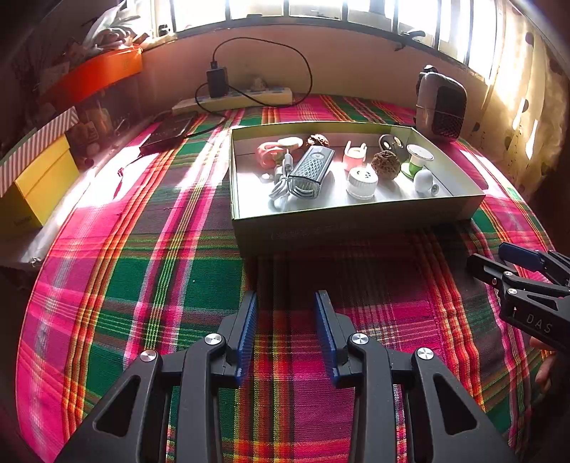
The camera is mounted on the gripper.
<question>Depth estimate for the spot at pixel <246, 255>, please.</question>
<answer>5.7in</answer>
<question>Depth estimate for the spot at pixel <239, 210>, please.</question>
<answer>6.7in</answer>
<question>Depth estimate for the spot at pixel <295, 206>, please.</question>
<answer>7.1in</answer>
<question>Depth estimate for the spot at pixel <337, 253>, please.</question>
<answer>5.9in</answer>
<question>Depth estimate for the spot at pixel <403, 102>, please.</question>
<answer>18.3in</answer>
<question>Depth estimate for the spot at pixel <359, 171>, please.</question>
<answer>7.2in</answer>
